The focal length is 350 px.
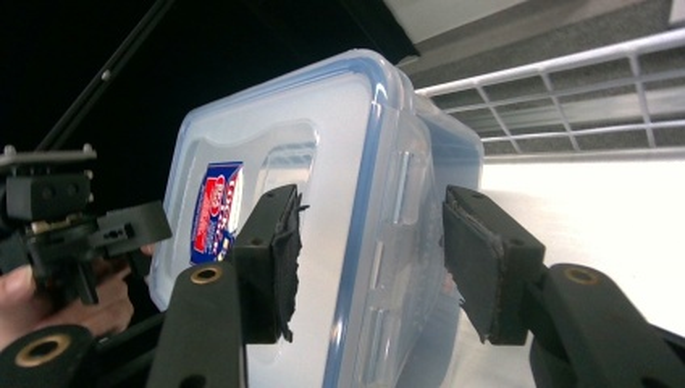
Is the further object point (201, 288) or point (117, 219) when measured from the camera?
point (117, 219)

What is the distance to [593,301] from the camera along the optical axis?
0.201 ft

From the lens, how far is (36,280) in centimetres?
19.5

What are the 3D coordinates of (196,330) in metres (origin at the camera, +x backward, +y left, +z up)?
(-0.053, 0.022, -0.021)

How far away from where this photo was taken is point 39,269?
18.6 cm

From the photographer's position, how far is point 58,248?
0.622ft

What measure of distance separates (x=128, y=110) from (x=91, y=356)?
1.026 metres

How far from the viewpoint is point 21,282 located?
19.7cm

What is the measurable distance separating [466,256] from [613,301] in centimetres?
3.3

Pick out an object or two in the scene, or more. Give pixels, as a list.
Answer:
- container (323, 162)

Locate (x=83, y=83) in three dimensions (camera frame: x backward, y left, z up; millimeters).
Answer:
(-845, 627, 272)

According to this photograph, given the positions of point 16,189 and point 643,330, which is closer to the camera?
point 643,330

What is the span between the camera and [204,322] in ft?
0.181

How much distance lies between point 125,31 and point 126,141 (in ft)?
0.973

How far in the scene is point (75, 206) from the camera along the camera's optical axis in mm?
251

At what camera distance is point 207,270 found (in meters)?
0.069

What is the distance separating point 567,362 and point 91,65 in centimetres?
109.2
